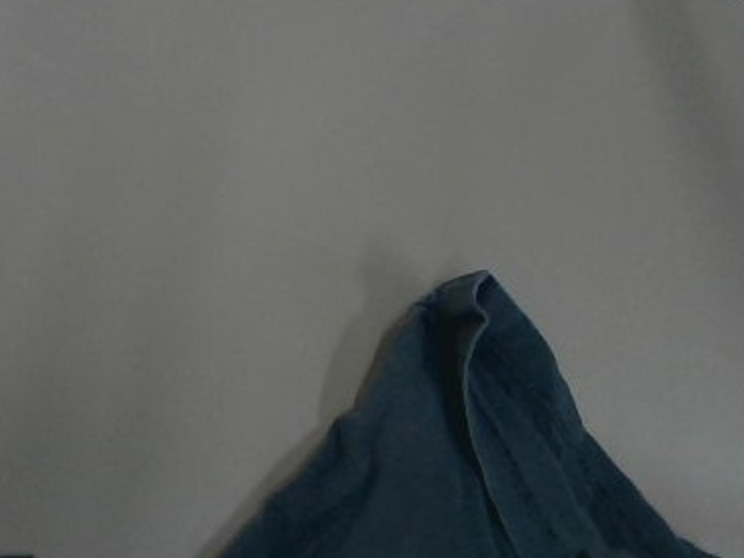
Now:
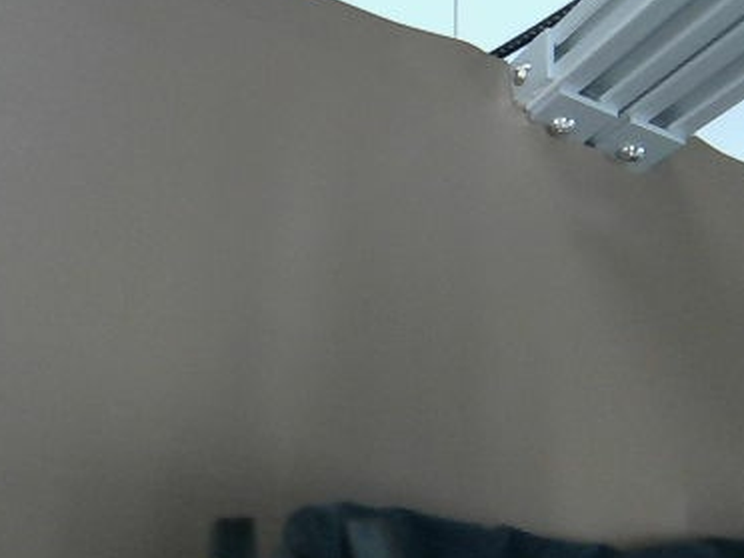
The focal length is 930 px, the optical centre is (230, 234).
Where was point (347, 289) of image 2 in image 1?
out of view
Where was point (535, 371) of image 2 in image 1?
[603, 61]
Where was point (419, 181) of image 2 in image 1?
out of view
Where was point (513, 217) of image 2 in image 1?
out of view
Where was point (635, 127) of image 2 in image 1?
out of view
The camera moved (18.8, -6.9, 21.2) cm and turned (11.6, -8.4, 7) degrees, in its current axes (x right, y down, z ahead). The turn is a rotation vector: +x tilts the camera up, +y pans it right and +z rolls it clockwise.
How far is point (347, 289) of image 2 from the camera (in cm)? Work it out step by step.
Match in image 1: out of view, so can't triangulate
Depth ≈ 29.5 cm
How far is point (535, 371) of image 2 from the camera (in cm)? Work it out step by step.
Match in image 1: (603, 61)
Lens distortion: small
Without the rotation = (603, 61) rotated by (-11.6, 8.4, -7) degrees = (747, 191)
Parallax in x = 747 − 535 = 212 px
Pixels from centre = 747 − 230 = 517 px
Depth = (focal length × move right − pixels from centre × move ahead) ÷ parallax = (930 × 18.8 − 517 × 21.2) ÷ 212 = (17484 − 10960.4) ÷ 212 = 6523.6 ÷ 212 = 30.8 cm
